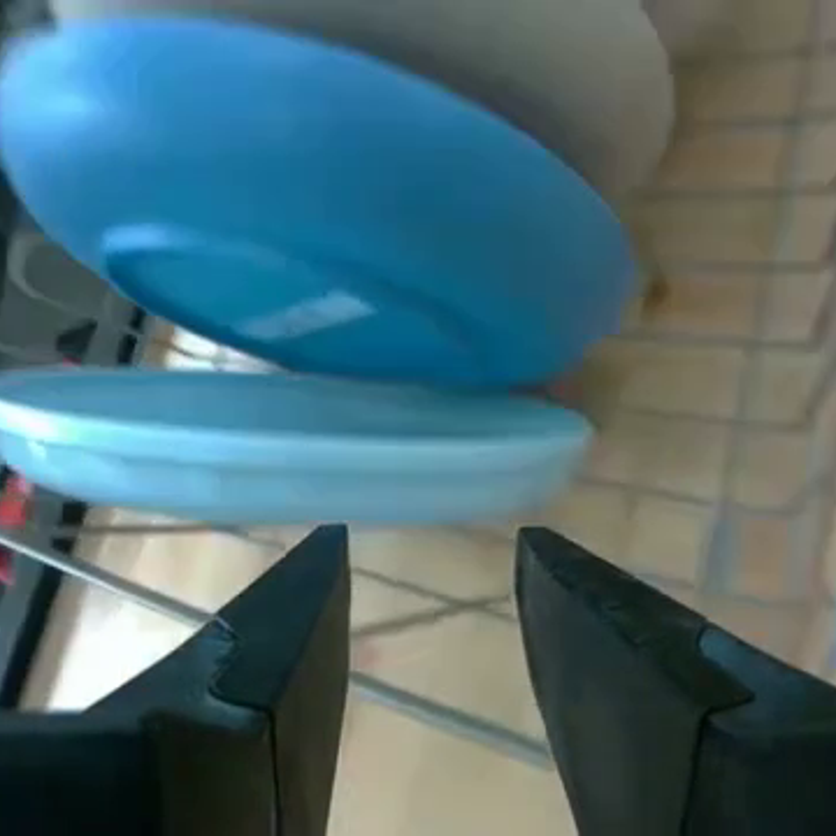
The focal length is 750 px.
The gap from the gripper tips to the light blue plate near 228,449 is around 5.9 cm.
